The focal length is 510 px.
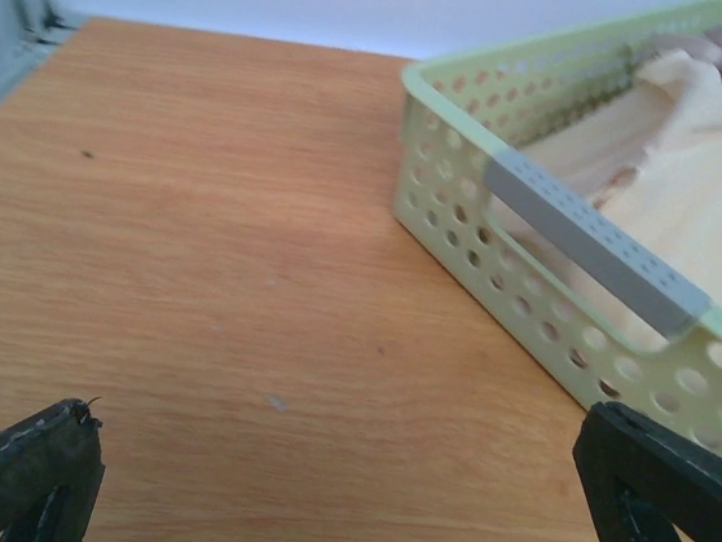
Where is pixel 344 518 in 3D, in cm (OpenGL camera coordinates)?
(-0.6, -8.4, -17.5)

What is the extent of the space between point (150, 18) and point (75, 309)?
308 mm

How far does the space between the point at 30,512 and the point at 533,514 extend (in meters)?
0.163

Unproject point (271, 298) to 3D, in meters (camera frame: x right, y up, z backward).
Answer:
(-0.042, -0.012, -0.232)

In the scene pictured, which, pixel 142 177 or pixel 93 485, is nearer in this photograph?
pixel 93 485

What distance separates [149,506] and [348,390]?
8.2 cm

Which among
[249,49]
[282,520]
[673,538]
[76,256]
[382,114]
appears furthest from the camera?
[249,49]

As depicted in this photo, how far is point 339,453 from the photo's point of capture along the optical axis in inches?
7.48

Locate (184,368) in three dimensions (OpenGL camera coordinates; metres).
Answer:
(-0.072, -0.039, -0.203)

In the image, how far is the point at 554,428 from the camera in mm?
209

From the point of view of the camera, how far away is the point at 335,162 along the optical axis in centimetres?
30.6

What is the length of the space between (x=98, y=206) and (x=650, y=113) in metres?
0.278

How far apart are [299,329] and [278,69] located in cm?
23.6

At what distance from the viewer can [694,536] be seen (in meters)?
0.068

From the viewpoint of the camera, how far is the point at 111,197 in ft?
0.860

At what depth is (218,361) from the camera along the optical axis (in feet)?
0.681

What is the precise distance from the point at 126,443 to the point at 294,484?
0.206 ft

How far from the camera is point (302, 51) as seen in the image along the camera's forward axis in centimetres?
40.0

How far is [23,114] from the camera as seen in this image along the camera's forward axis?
0.300 metres

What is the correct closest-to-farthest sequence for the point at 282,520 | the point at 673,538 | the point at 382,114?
1. the point at 673,538
2. the point at 282,520
3. the point at 382,114

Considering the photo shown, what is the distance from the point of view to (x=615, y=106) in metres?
0.271

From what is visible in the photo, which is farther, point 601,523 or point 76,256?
point 76,256
